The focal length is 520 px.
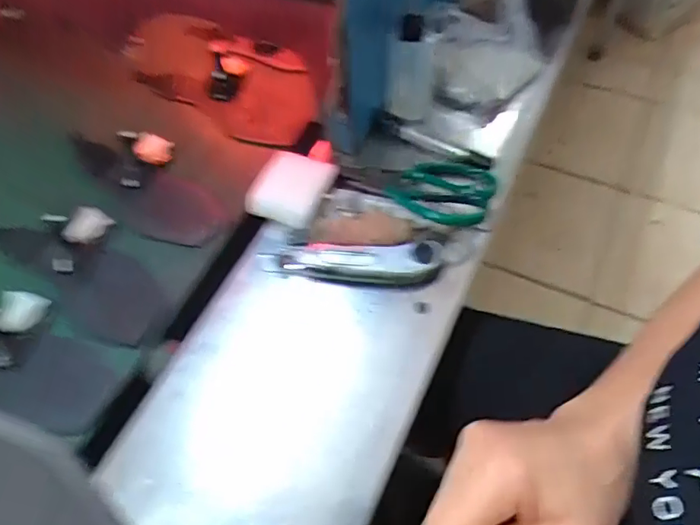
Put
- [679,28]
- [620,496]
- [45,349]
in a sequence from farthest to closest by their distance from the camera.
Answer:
[679,28] > [45,349] > [620,496]

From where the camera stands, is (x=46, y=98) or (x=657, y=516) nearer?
(x=657, y=516)

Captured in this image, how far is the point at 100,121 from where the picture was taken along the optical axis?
67.7cm

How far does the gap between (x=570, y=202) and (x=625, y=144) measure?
1.310 ft

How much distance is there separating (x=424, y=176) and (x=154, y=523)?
40.1 cm

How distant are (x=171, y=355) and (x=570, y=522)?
0.356 meters

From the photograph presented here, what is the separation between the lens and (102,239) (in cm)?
52.9

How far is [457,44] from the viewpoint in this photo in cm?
53.3

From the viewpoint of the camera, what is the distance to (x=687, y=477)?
219 mm

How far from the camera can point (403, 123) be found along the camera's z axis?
54.7cm

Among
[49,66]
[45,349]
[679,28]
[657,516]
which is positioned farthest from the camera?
[679,28]

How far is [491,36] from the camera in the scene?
542 millimetres

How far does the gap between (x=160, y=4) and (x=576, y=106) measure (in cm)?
125.3

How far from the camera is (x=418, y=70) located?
57.2 centimetres

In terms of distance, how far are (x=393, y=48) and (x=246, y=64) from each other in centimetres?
21.4

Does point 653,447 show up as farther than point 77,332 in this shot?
No

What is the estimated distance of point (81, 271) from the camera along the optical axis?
0.515 meters

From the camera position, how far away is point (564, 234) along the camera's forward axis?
149.5 cm

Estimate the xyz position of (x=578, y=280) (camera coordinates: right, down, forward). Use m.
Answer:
(0.698, 0.055, 1.587)

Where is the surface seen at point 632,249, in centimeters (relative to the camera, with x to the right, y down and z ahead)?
(86.4, -3.8, 158.7)

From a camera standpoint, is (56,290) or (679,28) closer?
(56,290)

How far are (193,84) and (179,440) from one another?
0.426m

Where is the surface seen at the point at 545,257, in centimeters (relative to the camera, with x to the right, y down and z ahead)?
(57.0, -1.4, 151.8)
